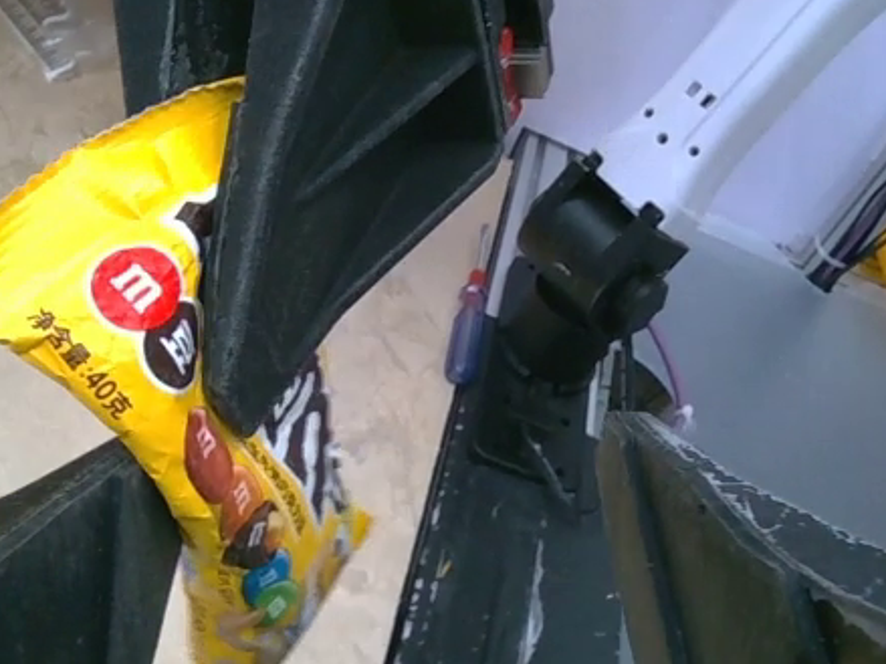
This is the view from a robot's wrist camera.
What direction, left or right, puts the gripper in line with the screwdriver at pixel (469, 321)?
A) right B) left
A
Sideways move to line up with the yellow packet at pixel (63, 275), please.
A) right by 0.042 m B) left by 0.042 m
B
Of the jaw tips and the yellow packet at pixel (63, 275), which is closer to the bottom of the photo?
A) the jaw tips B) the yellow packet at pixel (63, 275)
A
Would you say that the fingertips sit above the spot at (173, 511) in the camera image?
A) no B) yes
B
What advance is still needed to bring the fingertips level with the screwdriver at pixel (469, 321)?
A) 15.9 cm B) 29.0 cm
B
